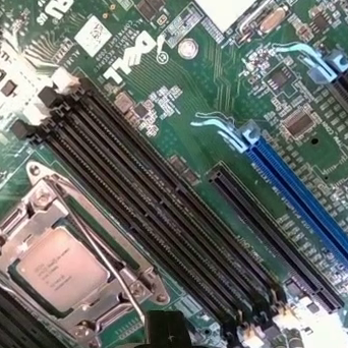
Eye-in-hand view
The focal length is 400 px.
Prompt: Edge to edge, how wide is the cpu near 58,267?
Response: approximately 40 mm

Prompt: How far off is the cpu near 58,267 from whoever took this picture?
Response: approximately 216 mm

